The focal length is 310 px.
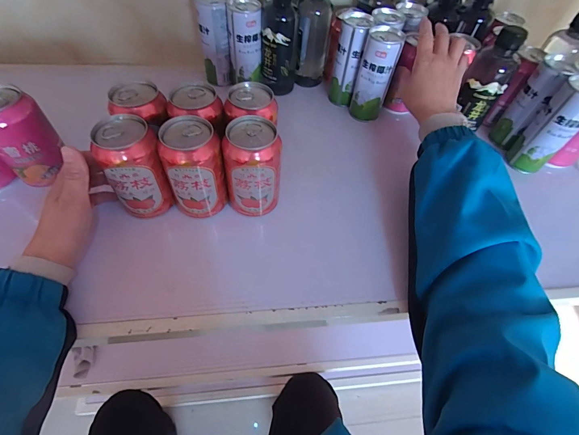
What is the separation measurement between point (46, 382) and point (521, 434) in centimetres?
35.8

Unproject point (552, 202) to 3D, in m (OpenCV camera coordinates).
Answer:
(0.492, -0.028, 0.577)

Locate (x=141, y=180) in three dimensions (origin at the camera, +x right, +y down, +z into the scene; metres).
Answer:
(-0.156, -0.039, 0.324)

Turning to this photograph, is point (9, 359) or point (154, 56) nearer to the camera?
point (9, 359)

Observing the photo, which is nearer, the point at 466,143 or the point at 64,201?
the point at 64,201

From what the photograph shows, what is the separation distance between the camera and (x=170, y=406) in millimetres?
880

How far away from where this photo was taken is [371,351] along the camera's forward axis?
27.41 inches

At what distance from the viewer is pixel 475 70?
43.9cm

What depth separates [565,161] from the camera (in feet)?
1.593

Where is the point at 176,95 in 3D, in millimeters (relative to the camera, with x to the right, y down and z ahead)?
(-130, -140, 355)

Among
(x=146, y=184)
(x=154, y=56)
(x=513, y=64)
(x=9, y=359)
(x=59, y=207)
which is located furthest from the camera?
(x=154, y=56)

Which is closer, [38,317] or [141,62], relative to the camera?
[38,317]

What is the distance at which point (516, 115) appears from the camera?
47.5cm

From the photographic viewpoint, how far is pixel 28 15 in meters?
0.493

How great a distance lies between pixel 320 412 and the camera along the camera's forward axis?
0.576m

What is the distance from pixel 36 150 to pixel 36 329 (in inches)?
8.27

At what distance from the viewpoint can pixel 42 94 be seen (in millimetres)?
484

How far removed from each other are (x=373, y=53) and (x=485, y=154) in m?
0.216

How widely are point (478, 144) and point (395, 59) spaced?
0.606 feet

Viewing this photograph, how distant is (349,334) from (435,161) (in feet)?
1.640

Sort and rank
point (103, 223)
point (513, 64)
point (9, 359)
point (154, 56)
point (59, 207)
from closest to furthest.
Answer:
point (9, 359) → point (59, 207) → point (103, 223) → point (513, 64) → point (154, 56)

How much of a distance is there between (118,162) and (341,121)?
430 mm

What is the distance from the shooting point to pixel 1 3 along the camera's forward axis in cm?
48.0
